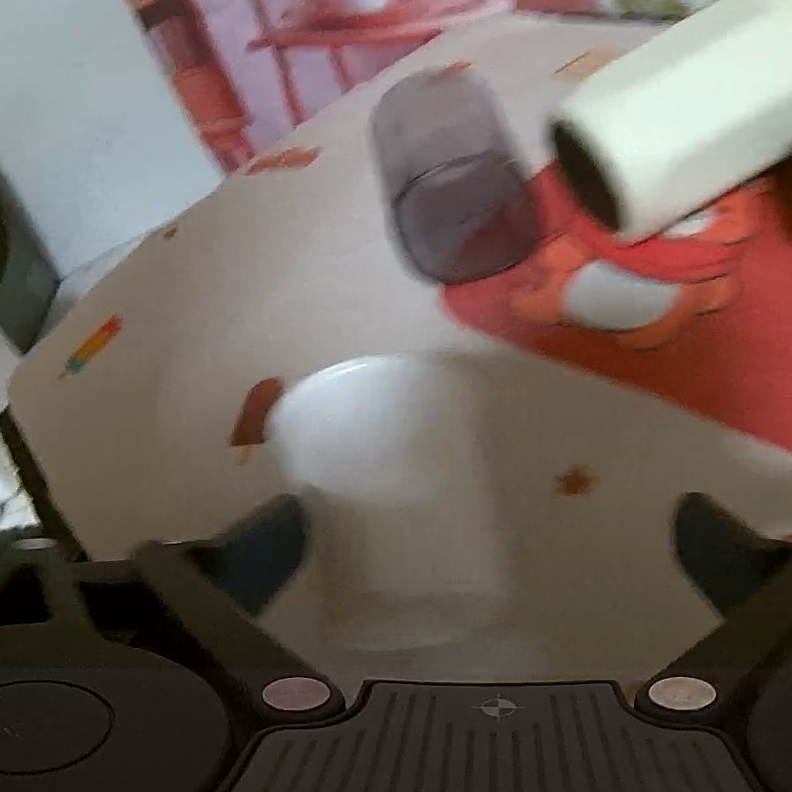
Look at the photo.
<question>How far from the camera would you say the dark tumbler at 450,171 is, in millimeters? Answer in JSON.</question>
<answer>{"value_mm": 255}</answer>
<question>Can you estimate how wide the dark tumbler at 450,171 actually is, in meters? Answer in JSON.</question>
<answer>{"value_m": 0.055}</answer>
